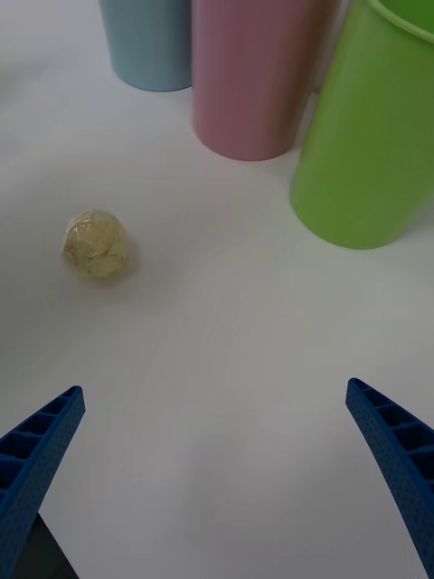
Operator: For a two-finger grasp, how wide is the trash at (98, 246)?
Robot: Best guess: 0.06 meters.
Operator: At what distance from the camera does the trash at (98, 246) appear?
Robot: Estimated at 0.33 meters.
